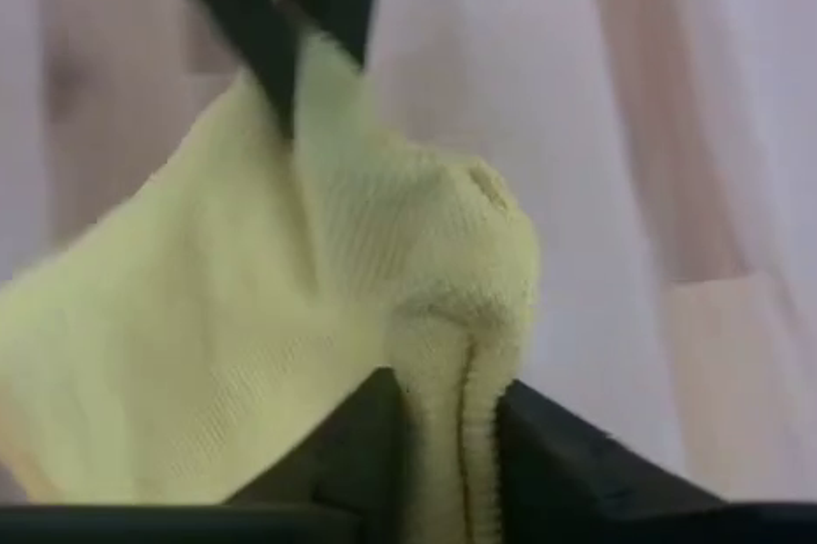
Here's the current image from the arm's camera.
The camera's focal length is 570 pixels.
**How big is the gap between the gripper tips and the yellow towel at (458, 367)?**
14mm.

